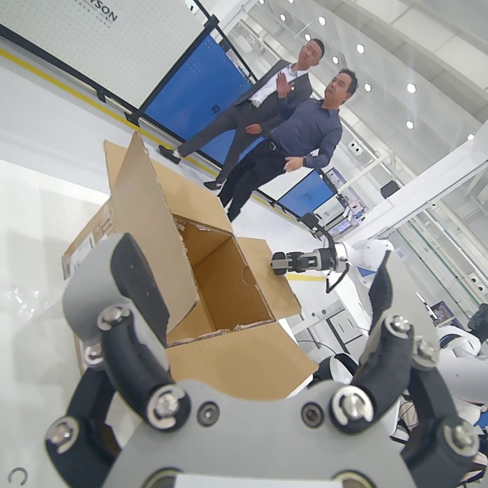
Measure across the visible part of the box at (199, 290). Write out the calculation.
True size ≈ 40.5 cm
Opposite edges: (105, 204), (300, 382)
Size in pixels = √((300 − 105)² + (382 − 204)²) = 264 px
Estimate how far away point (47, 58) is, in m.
1.717
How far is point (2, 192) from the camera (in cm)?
38.5
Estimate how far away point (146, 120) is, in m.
2.488
